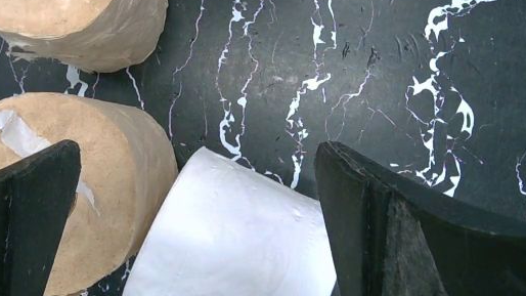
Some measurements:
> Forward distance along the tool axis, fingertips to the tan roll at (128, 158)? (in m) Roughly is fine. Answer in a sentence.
The approach depth from the fingertips to the tan roll at (128, 158) is about 0.03 m.
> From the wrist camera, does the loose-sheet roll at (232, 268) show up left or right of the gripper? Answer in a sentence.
Measured against the claw, the loose-sheet roll at (232, 268) lies right.
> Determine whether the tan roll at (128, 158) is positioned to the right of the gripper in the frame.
No.
